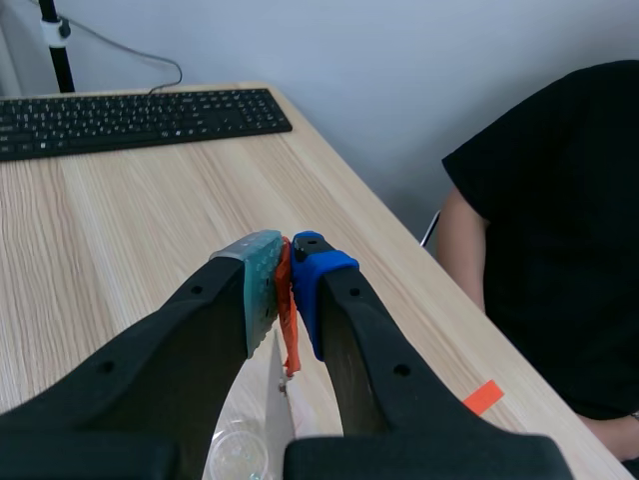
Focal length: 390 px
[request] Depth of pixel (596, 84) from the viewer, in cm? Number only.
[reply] 53.5
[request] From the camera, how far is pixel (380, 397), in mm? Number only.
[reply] 60
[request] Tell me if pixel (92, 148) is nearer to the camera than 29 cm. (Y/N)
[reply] N
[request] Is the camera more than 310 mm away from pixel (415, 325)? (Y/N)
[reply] Y
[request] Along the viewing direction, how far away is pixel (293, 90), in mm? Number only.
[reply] 784
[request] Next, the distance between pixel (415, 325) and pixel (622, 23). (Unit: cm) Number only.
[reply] 60.6
